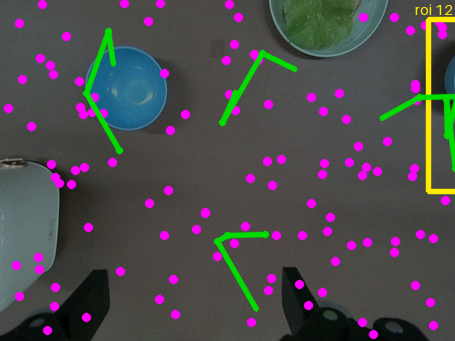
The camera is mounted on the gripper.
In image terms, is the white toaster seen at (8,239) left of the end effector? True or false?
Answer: true
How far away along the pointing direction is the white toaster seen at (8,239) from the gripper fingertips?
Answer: Close to 0.264 metres.
